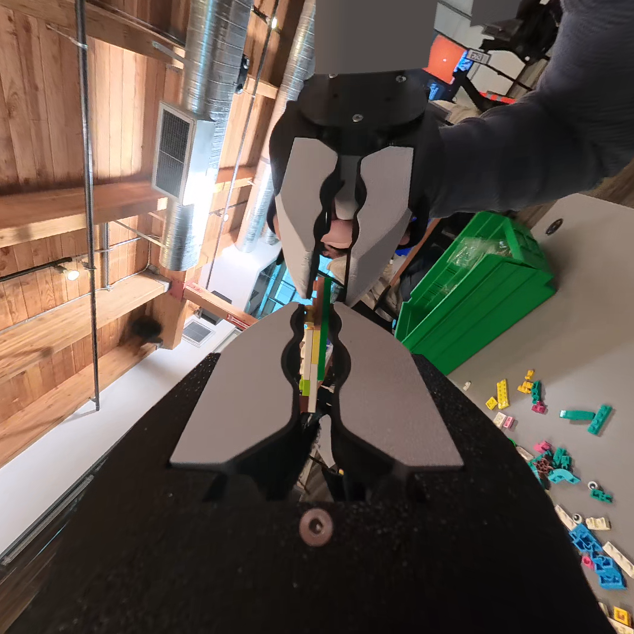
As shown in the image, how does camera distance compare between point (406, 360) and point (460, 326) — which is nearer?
point (406, 360)

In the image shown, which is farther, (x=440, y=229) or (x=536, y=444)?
(x=440, y=229)

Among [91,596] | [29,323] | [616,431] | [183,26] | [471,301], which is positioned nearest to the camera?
[91,596]

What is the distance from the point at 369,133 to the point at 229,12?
2.806 m

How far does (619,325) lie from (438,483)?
42.4 cm

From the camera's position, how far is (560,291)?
1.485 ft

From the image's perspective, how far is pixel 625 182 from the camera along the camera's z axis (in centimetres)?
148.9

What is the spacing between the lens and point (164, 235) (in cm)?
293.0

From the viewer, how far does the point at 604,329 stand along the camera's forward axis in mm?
350

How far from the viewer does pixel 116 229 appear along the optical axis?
320.4 cm

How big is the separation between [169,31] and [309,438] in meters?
3.664

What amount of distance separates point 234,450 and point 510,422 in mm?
450

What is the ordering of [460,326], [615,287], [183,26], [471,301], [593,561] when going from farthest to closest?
[183,26], [460,326], [471,301], [615,287], [593,561]

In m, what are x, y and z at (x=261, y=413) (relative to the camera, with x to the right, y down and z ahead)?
(-0.014, 0.025, 0.074)

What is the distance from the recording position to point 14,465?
289.9 cm

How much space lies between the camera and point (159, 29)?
7.982ft

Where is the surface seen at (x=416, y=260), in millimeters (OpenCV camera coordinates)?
(657, -368, 1936)

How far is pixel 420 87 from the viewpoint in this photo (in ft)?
0.554

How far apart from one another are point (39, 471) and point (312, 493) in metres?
2.939

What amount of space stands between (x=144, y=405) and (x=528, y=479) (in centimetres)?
470.9

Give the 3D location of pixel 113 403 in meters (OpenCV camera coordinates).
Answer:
(-2.700, 1.155, 3.760)

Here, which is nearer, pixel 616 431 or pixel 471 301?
pixel 616 431

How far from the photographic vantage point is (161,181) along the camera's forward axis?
254.0 cm
